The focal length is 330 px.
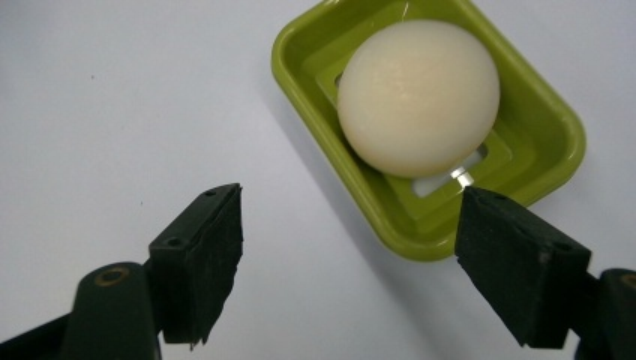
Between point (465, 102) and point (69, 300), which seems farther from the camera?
point (69, 300)

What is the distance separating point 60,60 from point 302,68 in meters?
0.180

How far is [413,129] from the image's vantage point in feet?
0.420

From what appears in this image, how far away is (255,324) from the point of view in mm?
167

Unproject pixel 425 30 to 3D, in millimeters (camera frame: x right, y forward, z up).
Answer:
(45, 135, 62)

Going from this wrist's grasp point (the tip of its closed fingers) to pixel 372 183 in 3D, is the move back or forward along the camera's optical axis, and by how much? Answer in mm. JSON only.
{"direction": "forward", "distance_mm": 33}

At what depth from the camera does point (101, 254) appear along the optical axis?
19.0 centimetres

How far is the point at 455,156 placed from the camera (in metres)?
0.128

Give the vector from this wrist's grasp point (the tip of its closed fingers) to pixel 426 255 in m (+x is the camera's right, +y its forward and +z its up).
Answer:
(0.035, 0.018, -0.024)

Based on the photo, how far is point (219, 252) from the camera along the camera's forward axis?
77 millimetres

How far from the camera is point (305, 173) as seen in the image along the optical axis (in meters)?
0.179

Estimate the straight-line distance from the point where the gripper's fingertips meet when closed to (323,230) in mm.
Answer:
62

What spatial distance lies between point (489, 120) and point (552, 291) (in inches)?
3.17

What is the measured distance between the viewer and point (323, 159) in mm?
178

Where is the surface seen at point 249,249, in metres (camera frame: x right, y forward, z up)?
(-0.036, 0.176, -0.038)

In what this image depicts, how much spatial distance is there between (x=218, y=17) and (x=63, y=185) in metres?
0.145

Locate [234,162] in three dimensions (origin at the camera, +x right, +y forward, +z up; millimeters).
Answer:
(-47, 187, 10)

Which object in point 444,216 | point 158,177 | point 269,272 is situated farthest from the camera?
point 158,177

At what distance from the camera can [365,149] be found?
0.137 m

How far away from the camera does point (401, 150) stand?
0.130 m

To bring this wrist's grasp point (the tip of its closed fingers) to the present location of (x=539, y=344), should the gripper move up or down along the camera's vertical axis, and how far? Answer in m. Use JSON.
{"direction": "down", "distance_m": 0.028}

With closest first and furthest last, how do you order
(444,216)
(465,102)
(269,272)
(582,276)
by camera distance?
(582,276) < (465,102) < (444,216) < (269,272)

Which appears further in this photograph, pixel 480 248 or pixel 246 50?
pixel 246 50

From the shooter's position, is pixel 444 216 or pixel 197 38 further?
pixel 197 38

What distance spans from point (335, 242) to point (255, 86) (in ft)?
0.336

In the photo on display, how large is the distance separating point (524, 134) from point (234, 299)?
0.164 m

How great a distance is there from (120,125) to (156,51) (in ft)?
0.175
